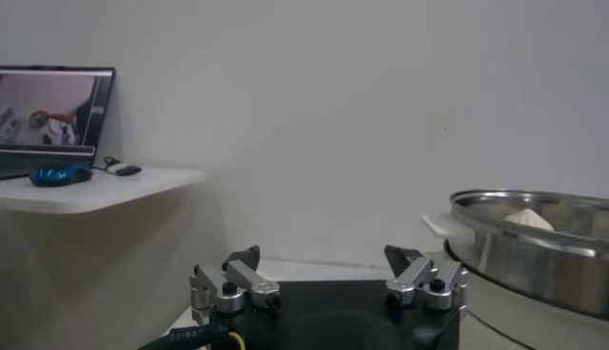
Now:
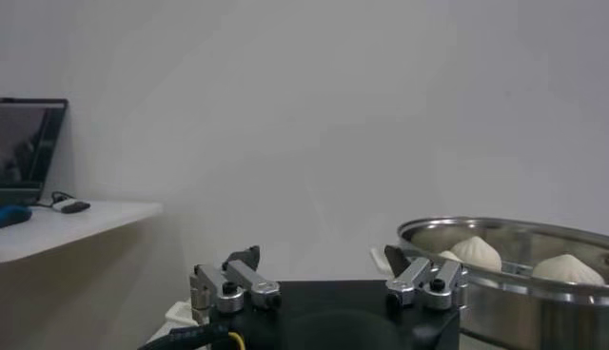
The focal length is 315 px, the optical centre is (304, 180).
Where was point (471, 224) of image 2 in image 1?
[526, 198]
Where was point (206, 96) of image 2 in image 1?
[250, 64]
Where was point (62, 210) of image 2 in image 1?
[116, 173]
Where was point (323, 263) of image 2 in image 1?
[362, 235]
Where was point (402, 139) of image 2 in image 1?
[451, 110]
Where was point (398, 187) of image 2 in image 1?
[443, 161]
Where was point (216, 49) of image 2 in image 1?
[261, 16]
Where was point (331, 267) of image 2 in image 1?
[370, 239]
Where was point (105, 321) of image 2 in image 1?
[150, 282]
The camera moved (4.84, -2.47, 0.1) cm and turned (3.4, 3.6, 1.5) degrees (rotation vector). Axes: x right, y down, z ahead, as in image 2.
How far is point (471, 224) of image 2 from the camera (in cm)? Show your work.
Match in image 1: (526, 198)
Lens distortion: small
With the camera's turn undone = (526, 198) rotated by (-3.4, -3.6, -1.5) degrees = (499, 210)
Disparity in x = 499 − 471 = 28 px
Pixels from centre = 499 − 304 = 195 px
Depth = (focal length × move right − pixels from centre × move ahead) / disparity = (315 × 4.84 − 195 × 0.1) / 28 = (1524.6 − 19.5) / 28 = 1505.1 / 28 = 53.8 cm
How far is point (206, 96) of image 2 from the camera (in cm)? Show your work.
Match in image 1: (250, 64)
Lens distortion: small
With the camera's turn undone = (250, 64) rotated by (-3.4, -3.6, -1.5) degrees = (228, 85)
Disparity in x = 228 − 206 = 22 px
Pixels from centre = 228 − 304 = -76 px
Depth = (focal length × move right − pixels from centre × move ahead) / disparity = (315 × 4.84 − (-76) × 0.1) / 22 = (1524.6 − (-7.6)) / 22 = 1532.2 / 22 = 69.6 cm
